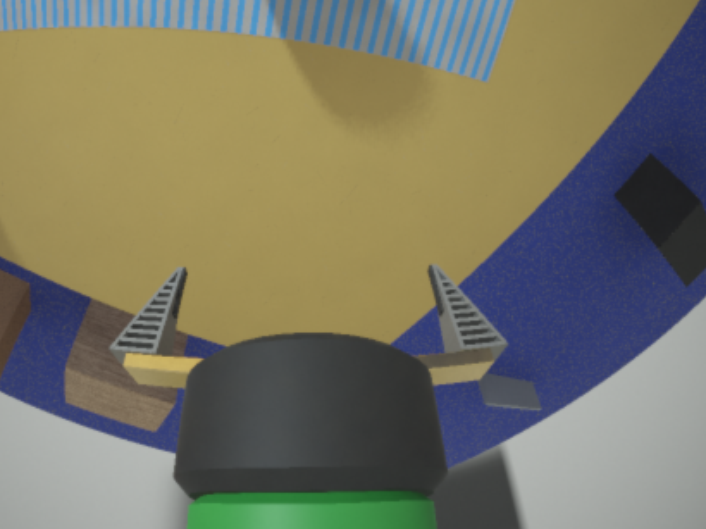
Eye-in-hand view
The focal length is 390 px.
What's the camera's distance to the surface at [202, 326]?
=> Close to 53 cm.
Between the surface at [615, 205] and the surface at [212, 324], which is further from where the shot was taken?
=> The farther one is the surface at [615, 205].
Who is nearer to the camera, the surface at [503, 212] or the surface at [95, 321]?
=> It looks like the surface at [503, 212] is nearer.
Depth to the surface at [174, 56], please.
=> Looks like 27 cm.
